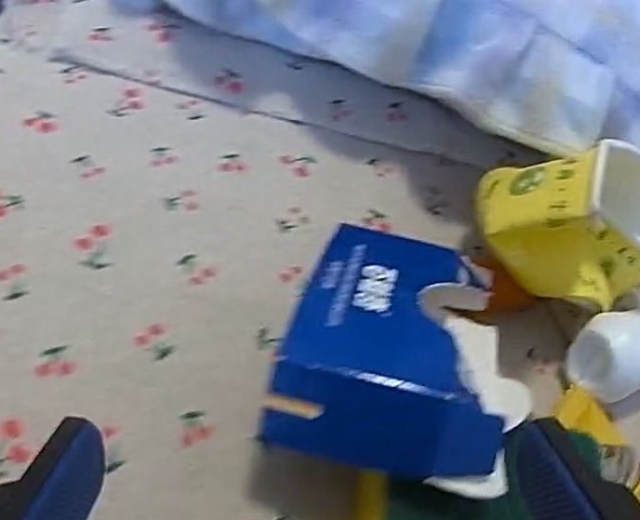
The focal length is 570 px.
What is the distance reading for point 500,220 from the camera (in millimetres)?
208

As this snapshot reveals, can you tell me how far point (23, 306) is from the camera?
16.8cm

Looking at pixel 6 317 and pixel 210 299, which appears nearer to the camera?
pixel 6 317

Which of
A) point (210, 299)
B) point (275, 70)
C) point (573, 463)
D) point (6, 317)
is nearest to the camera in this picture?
point (573, 463)

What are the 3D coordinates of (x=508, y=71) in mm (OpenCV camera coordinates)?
(83, -84, 234)

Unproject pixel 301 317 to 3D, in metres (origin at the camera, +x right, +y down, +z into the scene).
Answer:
(-0.005, 0.016, 0.162)

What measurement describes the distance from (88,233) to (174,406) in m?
0.07

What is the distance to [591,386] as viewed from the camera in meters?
0.22

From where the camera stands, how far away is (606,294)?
23.6 centimetres

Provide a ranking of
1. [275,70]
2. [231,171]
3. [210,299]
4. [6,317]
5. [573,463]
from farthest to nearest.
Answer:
1. [275,70]
2. [231,171]
3. [210,299]
4. [6,317]
5. [573,463]

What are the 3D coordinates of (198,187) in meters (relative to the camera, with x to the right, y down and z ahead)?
(-0.048, -0.029, 0.224)

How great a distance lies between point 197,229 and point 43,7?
0.502 ft

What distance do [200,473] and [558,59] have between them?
22.2 centimetres

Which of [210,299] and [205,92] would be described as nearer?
[210,299]

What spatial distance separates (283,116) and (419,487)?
18.0cm

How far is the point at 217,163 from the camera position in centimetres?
23.6

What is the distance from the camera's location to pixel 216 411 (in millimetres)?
174

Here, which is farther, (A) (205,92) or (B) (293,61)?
(B) (293,61)

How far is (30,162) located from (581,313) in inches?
10.30

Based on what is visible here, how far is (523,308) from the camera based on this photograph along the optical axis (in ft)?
0.80

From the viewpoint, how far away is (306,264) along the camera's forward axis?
0.727ft

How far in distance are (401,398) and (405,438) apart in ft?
0.03

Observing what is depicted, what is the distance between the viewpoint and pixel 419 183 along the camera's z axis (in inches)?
10.89
